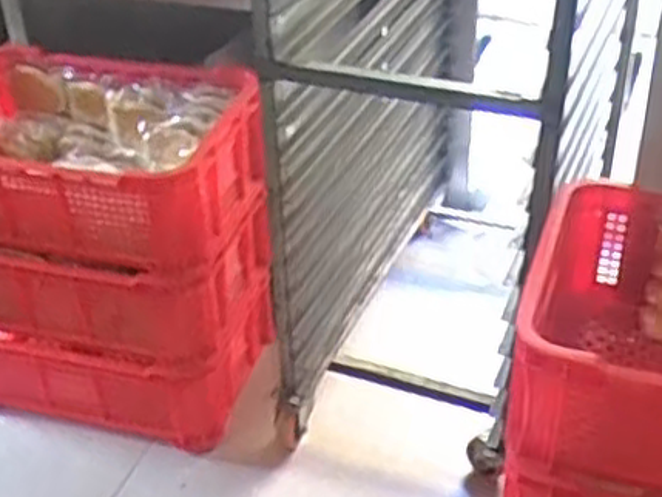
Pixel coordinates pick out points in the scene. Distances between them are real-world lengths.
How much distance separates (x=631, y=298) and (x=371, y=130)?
0.541 metres

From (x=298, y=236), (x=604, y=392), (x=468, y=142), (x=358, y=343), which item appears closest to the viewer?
(x=604, y=392)

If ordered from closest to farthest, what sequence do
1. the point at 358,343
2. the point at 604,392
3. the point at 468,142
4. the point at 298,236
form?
the point at 604,392, the point at 298,236, the point at 358,343, the point at 468,142

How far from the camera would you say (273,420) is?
1.520 m

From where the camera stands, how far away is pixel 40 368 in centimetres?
152.5

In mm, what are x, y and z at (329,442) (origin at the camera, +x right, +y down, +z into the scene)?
(-3, 308, 1538)

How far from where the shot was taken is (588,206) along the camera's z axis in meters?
1.252

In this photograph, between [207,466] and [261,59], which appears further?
[207,466]

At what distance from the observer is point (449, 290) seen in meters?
1.817

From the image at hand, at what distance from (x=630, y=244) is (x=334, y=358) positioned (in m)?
0.550

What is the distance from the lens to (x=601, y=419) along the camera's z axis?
1.015 metres

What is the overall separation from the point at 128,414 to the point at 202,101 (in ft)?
1.699

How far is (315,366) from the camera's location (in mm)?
1534

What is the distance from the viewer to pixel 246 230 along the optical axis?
5.019 feet

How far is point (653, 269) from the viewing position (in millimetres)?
1206

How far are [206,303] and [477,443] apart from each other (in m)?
0.465

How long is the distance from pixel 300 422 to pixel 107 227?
0.451 meters

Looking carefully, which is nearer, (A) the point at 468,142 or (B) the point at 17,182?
(B) the point at 17,182

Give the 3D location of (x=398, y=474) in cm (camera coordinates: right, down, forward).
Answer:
(10.7, 35.6, 152.6)

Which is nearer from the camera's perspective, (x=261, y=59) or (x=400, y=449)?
(x=261, y=59)

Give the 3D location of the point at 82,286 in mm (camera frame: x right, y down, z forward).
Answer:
(-363, 55, 1404)

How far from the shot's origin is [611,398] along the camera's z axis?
99.5 centimetres

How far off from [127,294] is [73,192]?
17.2 centimetres
